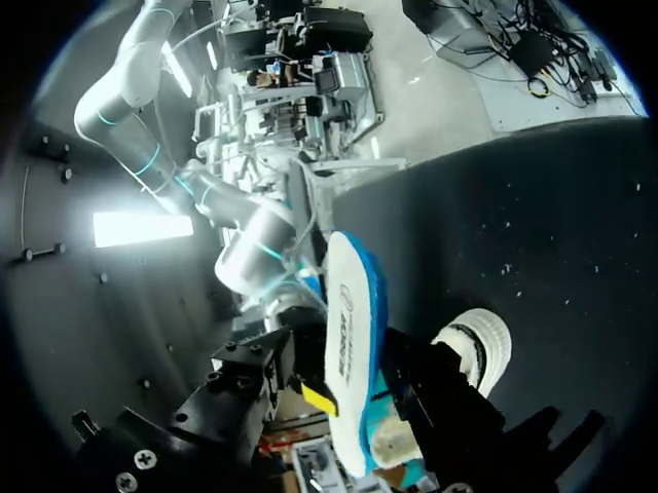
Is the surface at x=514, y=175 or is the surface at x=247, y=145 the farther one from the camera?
the surface at x=247, y=145

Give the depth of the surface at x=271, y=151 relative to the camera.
about 3.86 metres

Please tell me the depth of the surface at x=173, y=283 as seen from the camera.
about 2.98 metres

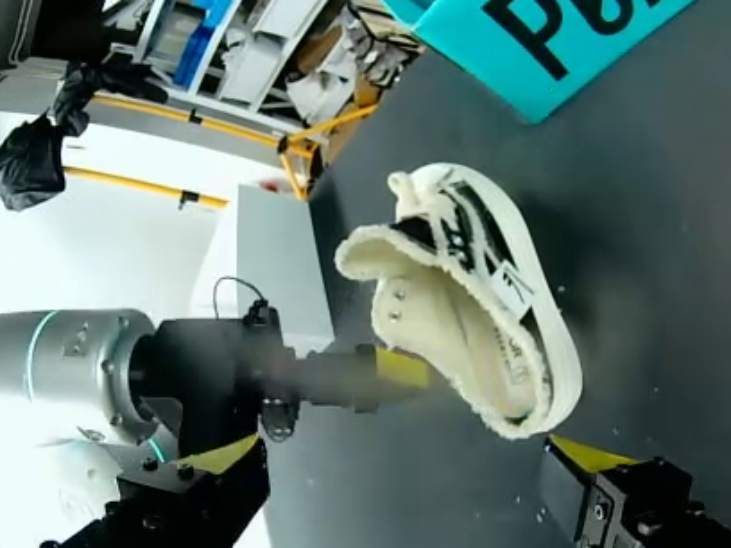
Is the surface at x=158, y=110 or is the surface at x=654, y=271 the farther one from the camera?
the surface at x=158, y=110

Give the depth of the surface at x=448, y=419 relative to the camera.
about 0.33 metres

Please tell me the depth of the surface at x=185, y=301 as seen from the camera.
about 1.73 metres

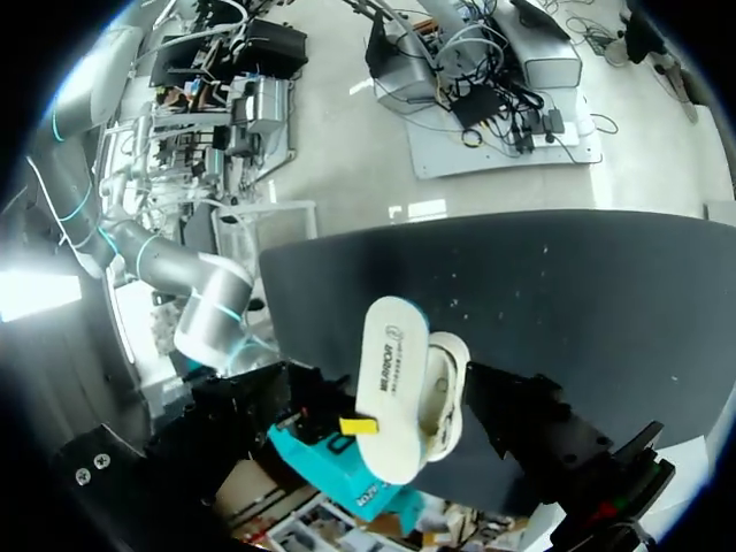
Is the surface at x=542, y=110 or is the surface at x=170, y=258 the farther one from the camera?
the surface at x=542, y=110

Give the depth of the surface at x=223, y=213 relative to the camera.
about 1.04 metres

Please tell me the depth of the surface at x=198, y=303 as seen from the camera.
about 0.30 metres

